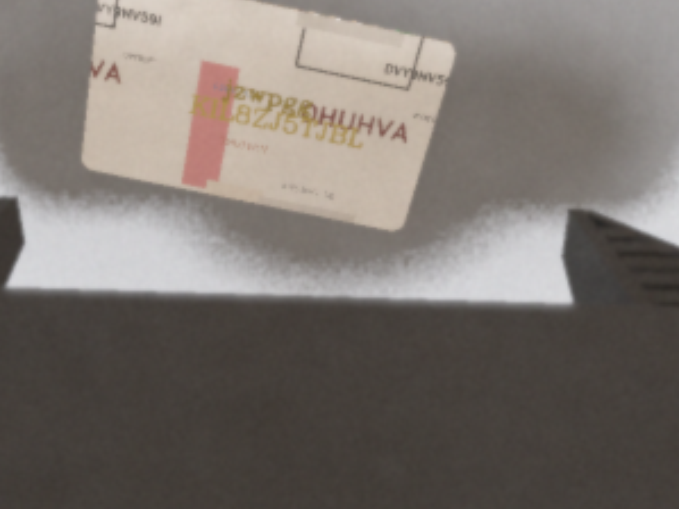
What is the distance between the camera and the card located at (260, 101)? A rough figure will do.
22 cm.

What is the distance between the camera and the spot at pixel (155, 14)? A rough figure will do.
20 cm.

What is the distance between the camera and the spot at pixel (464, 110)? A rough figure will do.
22 cm.

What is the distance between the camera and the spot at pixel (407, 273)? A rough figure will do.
25 cm.

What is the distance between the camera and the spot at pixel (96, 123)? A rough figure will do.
22 cm.

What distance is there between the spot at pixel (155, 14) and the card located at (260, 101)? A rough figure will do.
3 cm.

